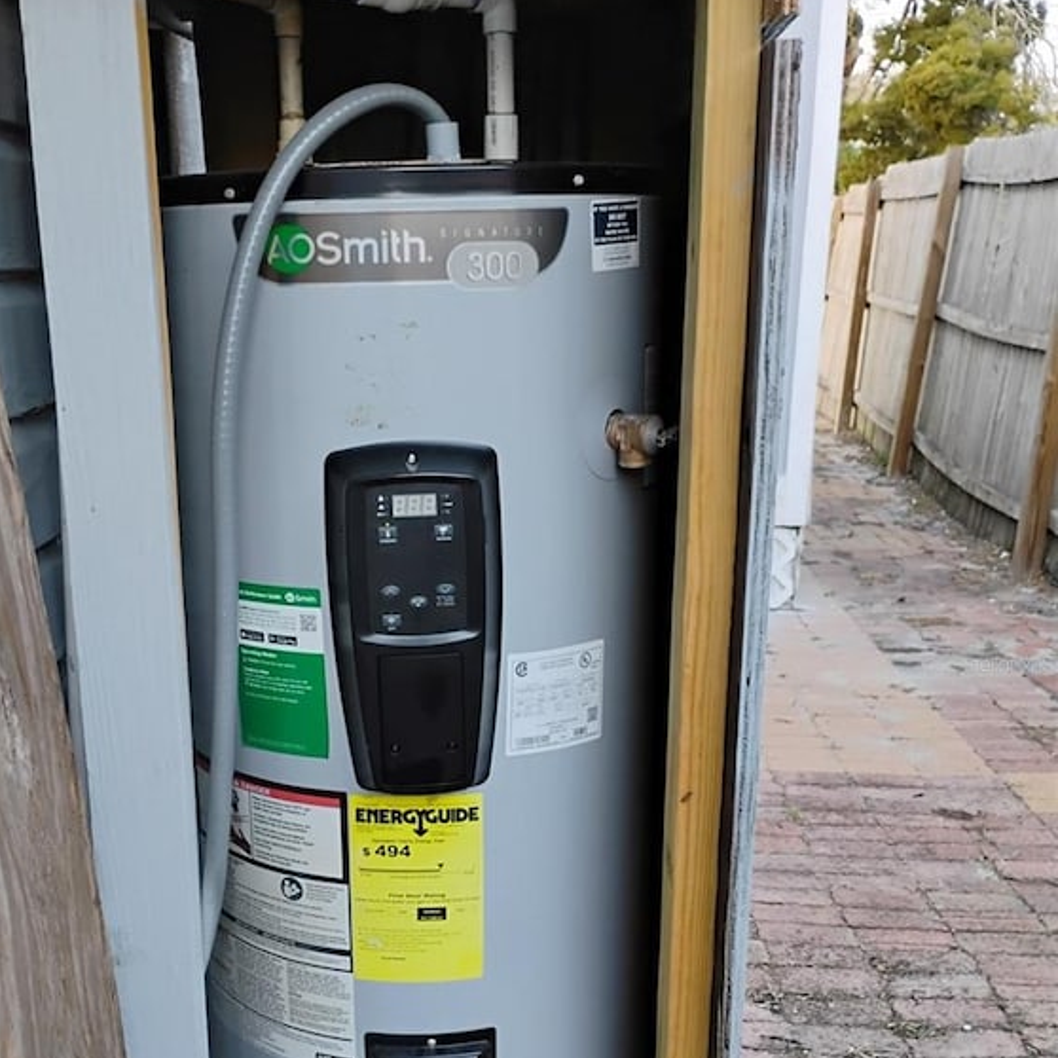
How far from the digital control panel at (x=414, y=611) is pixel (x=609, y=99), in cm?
about 91.0 cm
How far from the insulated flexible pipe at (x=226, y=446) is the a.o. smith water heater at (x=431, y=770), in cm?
about 40.3 cm
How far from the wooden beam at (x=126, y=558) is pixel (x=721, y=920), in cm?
about 74.4 cm
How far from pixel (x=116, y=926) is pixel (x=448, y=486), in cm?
about 57.9 cm
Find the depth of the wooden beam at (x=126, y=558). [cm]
about 220.8 cm
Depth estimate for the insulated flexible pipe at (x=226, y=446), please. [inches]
about 88.6 in
